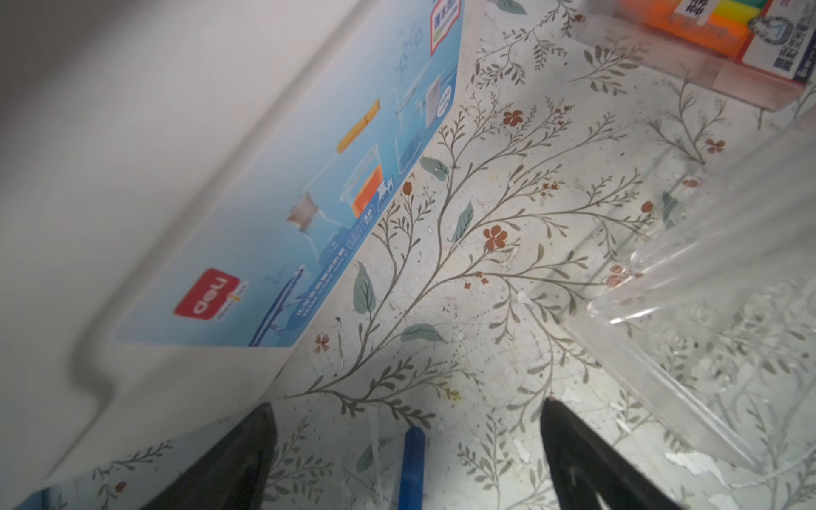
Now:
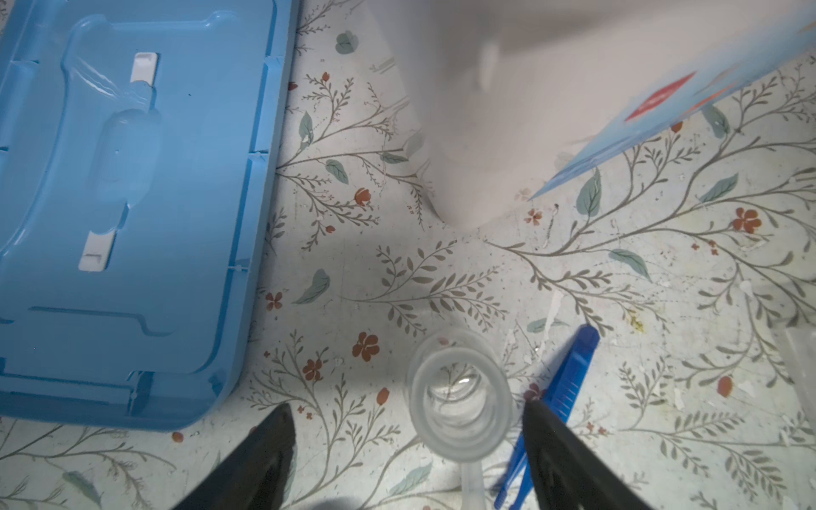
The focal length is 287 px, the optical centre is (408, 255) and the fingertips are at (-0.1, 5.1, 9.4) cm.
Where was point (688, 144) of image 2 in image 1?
[422, 199]
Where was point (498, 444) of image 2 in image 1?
out of view
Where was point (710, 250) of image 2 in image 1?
[480, 281]
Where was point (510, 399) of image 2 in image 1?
out of view
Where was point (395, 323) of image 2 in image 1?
out of view
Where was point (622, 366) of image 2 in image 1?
[459, 449]
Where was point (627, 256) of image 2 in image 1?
[417, 330]
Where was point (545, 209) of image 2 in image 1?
[329, 329]
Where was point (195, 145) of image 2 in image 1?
out of view
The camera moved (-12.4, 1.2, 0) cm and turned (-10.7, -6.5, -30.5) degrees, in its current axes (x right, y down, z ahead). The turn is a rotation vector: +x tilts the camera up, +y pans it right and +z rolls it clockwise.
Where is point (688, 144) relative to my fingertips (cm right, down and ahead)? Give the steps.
In image 1: (422, 199)
Lens distortion: small
Corrected for the turn = (422, 199) rotated by (10.7, 6.5, 30.5) degrees = (498, 167)
Parallax in x = 498 − 688 = -190 px
Pixels from centre = 498 − 408 = 90 px
Depth = (focal length × move right − pixels from centre × move ahead) ÷ parallax = (287 × (-12.4) − 90 × 0) ÷ (-190) = (-3558.8 − 0) ÷ (-190) = -3558.8 ÷ (-190) = 18.7 cm
Right of the camera ≈ 18.3 cm
Down from the camera ≈ -6.8 cm
From the fingertips = (right, down, depth) − fingertips = (18.3, -6.8, 18.7) − (-0.1, 5.1, 9.4) = (18.4, -11.9, 9.3) cm
Between the fingers? no
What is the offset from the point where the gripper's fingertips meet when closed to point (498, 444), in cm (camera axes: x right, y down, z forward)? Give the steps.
In image 1: out of view, so can't triangulate
Depth by eye ≈ 9.6 cm
Right of the camera ≈ 3.0 cm
Down from the camera ≈ 5.9 cm
From the fingertips = (right, down, depth) − fingertips = (3.0, 5.9, 9.6) − (-0.1, 5.1, 9.4) = (3.1, 0.8, 0.2) cm
Between the fingers? maybe
